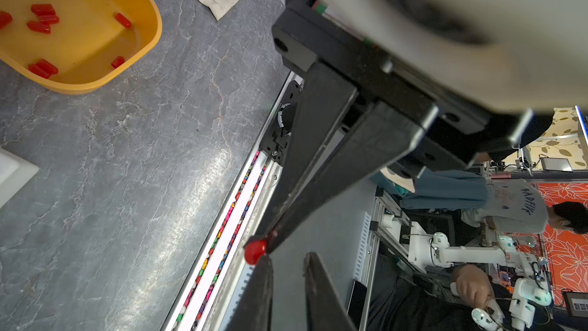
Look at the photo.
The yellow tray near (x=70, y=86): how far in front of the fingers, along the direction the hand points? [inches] I'd say 6.6 inches.
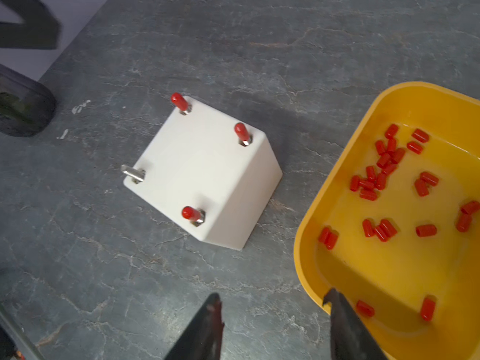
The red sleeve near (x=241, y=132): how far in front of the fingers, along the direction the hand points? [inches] I'd say 5.8 inches.
